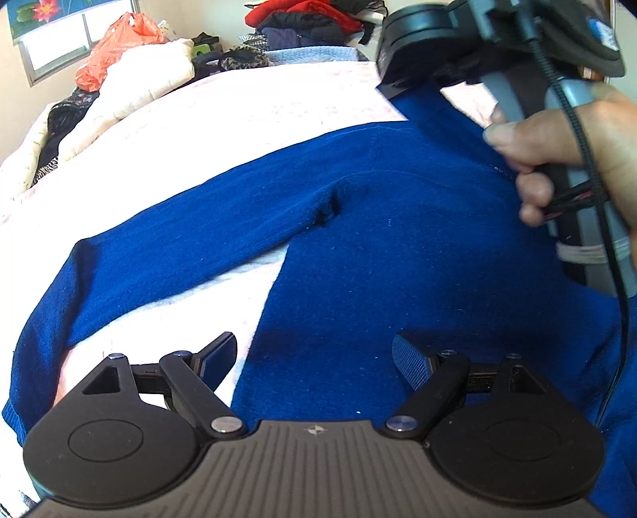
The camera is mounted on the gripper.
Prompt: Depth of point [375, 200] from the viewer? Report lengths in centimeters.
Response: 23.5 centimeters

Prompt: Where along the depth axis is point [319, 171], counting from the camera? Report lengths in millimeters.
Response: 282 millimeters

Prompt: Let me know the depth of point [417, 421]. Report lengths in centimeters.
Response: 6.0 centimeters

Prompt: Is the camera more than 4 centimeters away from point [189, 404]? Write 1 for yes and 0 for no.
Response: 1

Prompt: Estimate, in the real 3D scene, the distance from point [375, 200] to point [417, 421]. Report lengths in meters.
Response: 0.197 meters

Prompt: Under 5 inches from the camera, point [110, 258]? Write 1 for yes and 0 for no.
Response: 0

